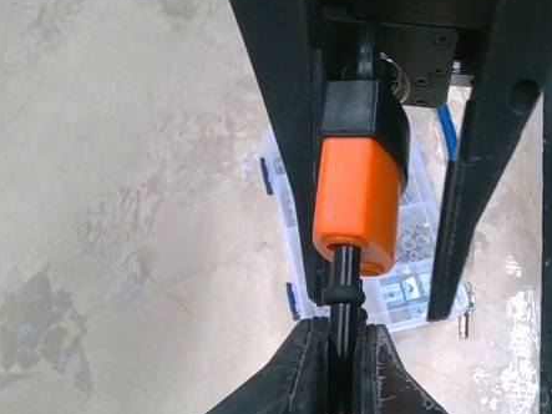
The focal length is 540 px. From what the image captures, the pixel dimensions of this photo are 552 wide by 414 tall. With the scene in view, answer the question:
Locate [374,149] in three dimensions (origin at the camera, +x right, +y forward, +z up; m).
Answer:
(0.025, 0.135, 0.015)

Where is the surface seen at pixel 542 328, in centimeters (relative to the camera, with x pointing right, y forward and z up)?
(23.4, 43.4, -10.6)

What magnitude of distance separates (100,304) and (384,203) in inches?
15.65

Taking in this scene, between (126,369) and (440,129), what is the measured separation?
36.4 cm

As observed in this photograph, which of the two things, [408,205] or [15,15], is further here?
[15,15]

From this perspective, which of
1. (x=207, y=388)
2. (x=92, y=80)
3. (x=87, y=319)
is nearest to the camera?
(x=207, y=388)

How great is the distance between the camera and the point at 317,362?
10.8 centimetres

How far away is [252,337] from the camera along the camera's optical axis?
1.498 feet

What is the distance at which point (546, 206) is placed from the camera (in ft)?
1.590

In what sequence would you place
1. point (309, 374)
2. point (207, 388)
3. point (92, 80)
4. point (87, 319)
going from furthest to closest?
point (92, 80) → point (87, 319) → point (207, 388) → point (309, 374)

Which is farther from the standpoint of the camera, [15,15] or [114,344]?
[15,15]

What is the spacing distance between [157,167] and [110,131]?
64mm

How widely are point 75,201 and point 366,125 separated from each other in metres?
0.444

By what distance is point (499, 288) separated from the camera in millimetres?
454

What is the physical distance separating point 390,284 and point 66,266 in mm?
282

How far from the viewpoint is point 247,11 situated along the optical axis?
0.455 feet

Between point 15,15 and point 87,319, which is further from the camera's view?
point 15,15

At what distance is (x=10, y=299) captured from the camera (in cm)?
49.2

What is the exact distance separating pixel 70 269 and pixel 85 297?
3.0 cm

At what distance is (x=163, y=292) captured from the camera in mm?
483

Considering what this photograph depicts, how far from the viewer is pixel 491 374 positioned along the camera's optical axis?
1.383 feet

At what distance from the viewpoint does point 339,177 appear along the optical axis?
5.29 inches

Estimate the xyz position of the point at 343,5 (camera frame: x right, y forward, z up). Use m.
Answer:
(0.019, 0.152, 0.056)
